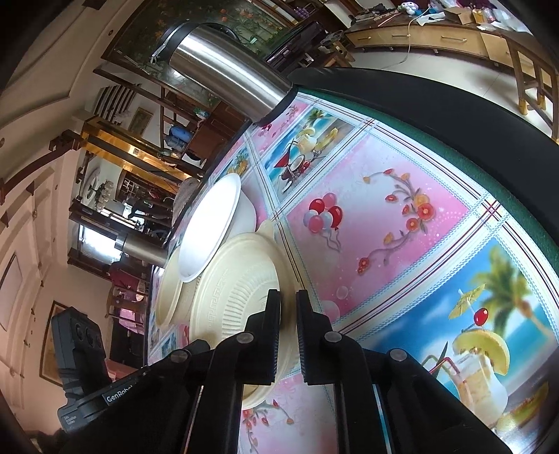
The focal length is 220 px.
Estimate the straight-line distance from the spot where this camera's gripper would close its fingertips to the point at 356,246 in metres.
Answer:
0.06

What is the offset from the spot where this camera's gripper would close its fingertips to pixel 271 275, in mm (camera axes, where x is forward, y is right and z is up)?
(44, -12, 8)

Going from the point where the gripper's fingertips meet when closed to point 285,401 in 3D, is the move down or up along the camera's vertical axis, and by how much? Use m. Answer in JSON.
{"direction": "down", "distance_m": 0.094}

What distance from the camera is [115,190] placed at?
451.8 cm

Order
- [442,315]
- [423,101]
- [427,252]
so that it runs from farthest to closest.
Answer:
1. [423,101]
2. [427,252]
3. [442,315]

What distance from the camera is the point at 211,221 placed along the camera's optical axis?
0.30 m

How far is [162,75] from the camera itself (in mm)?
1964

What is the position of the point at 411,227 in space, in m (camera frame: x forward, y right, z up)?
(0.123, 0.083, 0.008)

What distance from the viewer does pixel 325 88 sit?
10.87 inches

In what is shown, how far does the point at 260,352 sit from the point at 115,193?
6.72 m

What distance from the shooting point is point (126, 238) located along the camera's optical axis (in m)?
0.53

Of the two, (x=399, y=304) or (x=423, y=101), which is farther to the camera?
(x=423, y=101)

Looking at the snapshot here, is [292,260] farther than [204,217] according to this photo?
No

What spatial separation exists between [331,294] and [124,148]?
11.652ft

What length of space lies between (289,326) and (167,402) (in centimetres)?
7.7

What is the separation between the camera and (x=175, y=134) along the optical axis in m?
2.49

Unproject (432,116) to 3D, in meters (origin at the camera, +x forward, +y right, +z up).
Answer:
(0.127, 0.125, 0.105)

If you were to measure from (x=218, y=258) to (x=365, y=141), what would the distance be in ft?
0.59

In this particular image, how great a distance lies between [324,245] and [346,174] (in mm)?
70

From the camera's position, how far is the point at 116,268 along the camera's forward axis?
238.4 centimetres

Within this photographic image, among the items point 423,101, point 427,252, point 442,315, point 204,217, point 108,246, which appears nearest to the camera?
point 442,315

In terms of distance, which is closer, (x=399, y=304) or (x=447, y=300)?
(x=447, y=300)

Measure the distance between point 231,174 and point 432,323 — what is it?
0.27 m

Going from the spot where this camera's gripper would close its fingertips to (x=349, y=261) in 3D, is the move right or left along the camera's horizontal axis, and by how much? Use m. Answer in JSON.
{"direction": "right", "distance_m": 0.046}

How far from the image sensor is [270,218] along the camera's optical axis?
0.820ft

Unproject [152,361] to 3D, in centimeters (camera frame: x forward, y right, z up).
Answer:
(43.0, -35.9, -32.8)

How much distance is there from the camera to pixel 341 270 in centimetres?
15.3
